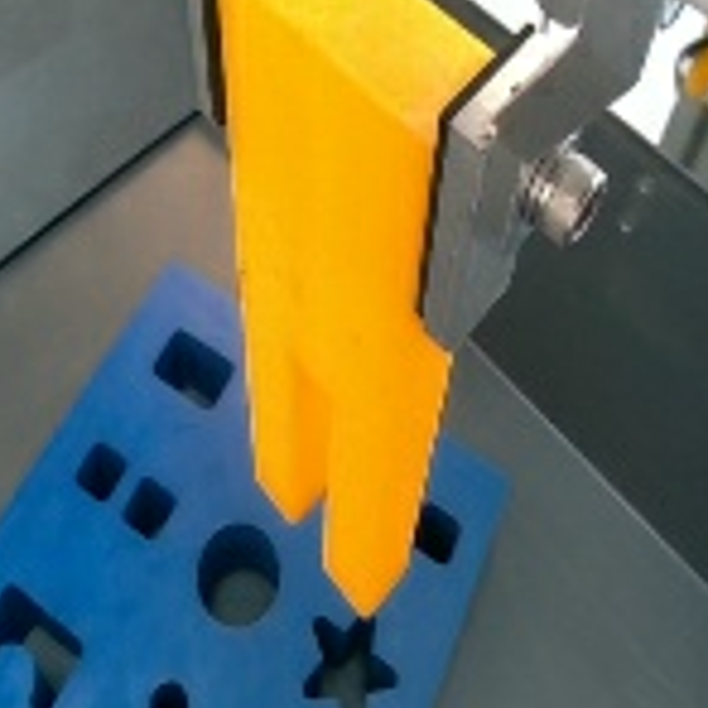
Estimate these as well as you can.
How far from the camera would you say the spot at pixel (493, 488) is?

41.7 cm

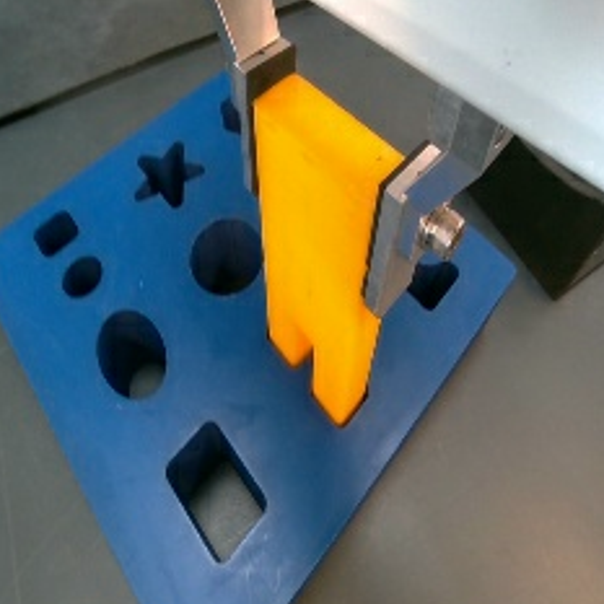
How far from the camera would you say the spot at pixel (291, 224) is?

14.7 cm

